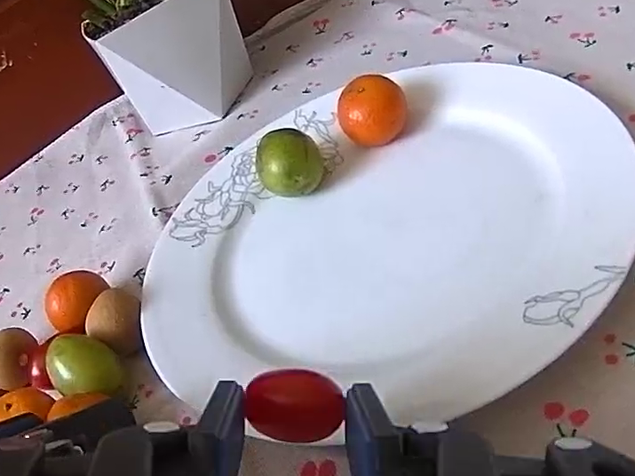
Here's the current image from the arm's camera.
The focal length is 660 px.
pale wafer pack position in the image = not in frame
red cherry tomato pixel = <293, 406>
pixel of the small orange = <371, 108>
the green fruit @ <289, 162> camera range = 11.2 inches
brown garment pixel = not in the image
